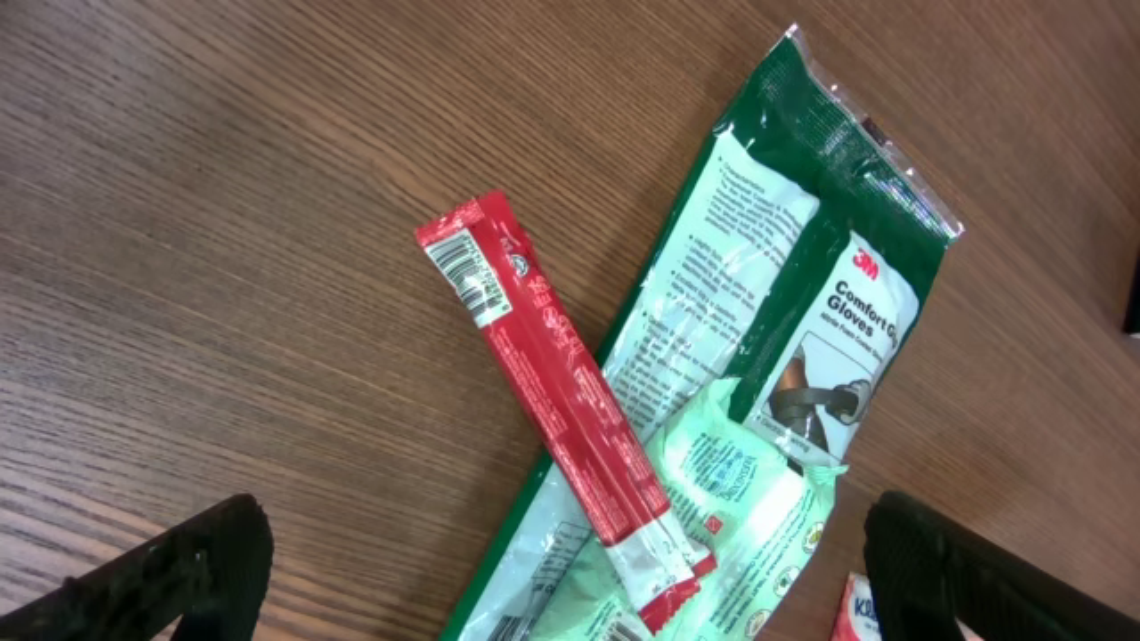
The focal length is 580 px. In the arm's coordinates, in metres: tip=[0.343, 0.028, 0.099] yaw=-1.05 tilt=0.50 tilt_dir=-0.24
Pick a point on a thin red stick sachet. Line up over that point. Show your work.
Thin red stick sachet: pixel (553, 410)
Going straight down, the gripper lands at: (453, 388)
Offset right in the image ≈ 0.028 m
Offset up in the image ≈ -0.005 m
Image right, in the arm's axes = (cos(yaw), sin(yaw)) = (cos(-1.05), sin(-1.05)) = (0.498, -0.867)
Image up, in the arm's axes = (-sin(yaw), cos(yaw)) = (0.867, 0.498)
Move = offset right × image right + offset up × image up = 0.028 × (0.498, -0.867) + (-0.005) × (0.867, 0.498) = (0.010, -0.027) m
Target = tip + move = (0.343, 0.028) + (0.010, -0.027) = (0.353, 0.001) m
Length of the move = √(0.010² + (-0.027)²) = 0.029 m
Lined up already (within 0.02 m)? 0.029 ≥ 0.02, so no
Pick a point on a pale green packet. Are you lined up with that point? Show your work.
Pale green packet: pixel (729, 517)
Going straight down, the gripper lands at: (453, 388)
Offset right in the image ≈ 0.089 m
Offset up in the image ≈ -0.045 m
Image right, in the arm's axes = (cos(yaw), sin(yaw)) = (cos(-1.05), sin(-1.05)) = (0.498, -0.867)
Image up, in the arm's axes = (-sin(yaw), cos(yaw)) = (0.867, 0.498)
Move = offset right × image right + offset up × image up = 0.089 × (0.498, -0.867) + (-0.045) × (0.867, 0.498) = (0.005, -0.100) m
Target = tip + move = (0.343, 0.028) + (0.005, -0.100) = (0.348, -0.072) m
Length of the move = √(0.005² + (-0.100)²) = 0.100 m
Lined up (within 0.02 m)? 0.100 ≥ 0.02, so no
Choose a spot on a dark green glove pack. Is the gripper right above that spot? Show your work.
Dark green glove pack: pixel (802, 321)
Going straight down, the gripper lands at: (453, 388)
Offset right in the image ≈ 0.137 m
Offset up in the image ≈ 0.020 m
Image right, in the arm's axes = (cos(yaw), sin(yaw)) = (cos(-1.05), sin(-1.05)) = (0.498, -0.867)
Image up, in the arm's axes = (-sin(yaw), cos(yaw)) = (0.867, 0.498)
Move = offset right × image right + offset up × image up = 0.137 × (0.498, -0.867) + 0.020 × (0.867, 0.498) = (0.086, -0.109) m
Target = tip + move = (0.343, 0.028) + (0.086, -0.109) = (0.429, -0.081) m
Length of the move = √(0.086² + (-0.109)²) = 0.139 m
Lined up (within 0.02 m)? 0.139 ≥ 0.02, so no
